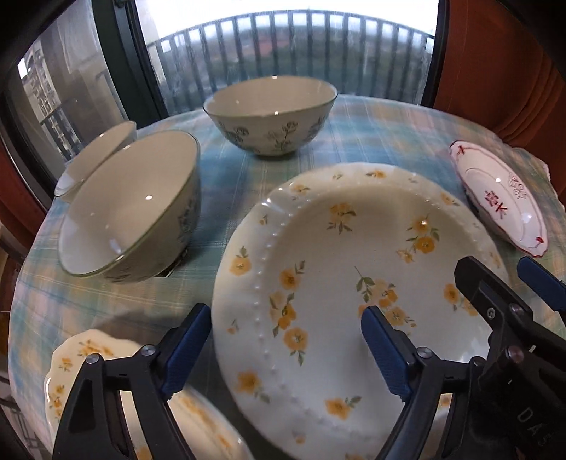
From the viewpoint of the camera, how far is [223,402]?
0.101 m

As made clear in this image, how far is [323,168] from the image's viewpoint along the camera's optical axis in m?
0.147

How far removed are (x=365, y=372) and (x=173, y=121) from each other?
1.346 ft

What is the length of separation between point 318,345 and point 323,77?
191.1 cm

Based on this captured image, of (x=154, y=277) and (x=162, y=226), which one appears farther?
(x=154, y=277)

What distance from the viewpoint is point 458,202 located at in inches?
5.01

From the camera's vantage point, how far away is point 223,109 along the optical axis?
0.183m

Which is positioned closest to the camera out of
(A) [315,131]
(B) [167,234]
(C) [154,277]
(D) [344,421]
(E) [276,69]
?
(D) [344,421]

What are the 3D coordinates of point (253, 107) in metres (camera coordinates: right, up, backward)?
(-0.034, 0.155, -0.205)

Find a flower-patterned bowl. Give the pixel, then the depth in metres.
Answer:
(134, 209), 0.150 metres

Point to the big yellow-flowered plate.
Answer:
[354, 283]

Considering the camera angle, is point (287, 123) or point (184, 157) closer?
point (184, 157)

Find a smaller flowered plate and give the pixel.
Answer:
(74, 348)

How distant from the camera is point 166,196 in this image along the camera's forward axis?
0.148 metres

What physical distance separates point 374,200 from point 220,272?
4.36 inches

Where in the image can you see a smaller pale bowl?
[96,156]

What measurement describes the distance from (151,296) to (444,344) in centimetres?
20.6

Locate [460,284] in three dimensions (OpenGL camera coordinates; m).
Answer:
(0.088, -0.019, -0.080)

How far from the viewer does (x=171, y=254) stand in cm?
11.9

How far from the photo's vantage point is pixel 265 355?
9.1 centimetres

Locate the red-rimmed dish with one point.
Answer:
(502, 198)

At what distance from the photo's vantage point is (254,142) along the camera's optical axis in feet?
0.538
